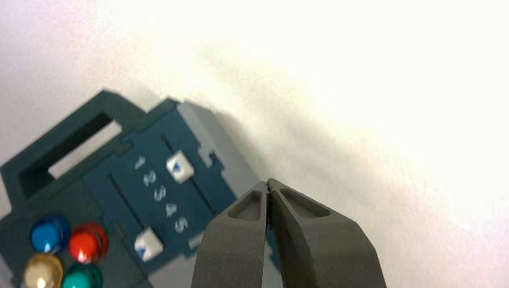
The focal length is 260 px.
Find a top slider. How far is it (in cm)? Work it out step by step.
Position in the image: (180, 167)
Edge pixels: (171, 156), (188, 179)
Size in pixels = sqrt((188 - 171)**2 + (179 - 156)**2) = 29 px
Actual size ~ 2.2 cm
Distance = focal length * actual size / size in pixels = 260 * 2.2 / 29 = 19.7 cm
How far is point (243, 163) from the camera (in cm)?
26.2
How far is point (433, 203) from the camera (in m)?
0.28
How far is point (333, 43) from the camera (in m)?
0.28
